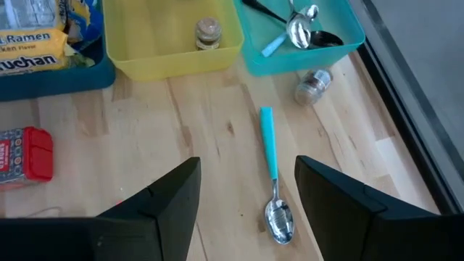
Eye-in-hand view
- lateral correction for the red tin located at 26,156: Left
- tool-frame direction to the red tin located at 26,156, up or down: Down
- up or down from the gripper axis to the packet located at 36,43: Up
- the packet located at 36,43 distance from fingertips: 0.28 m
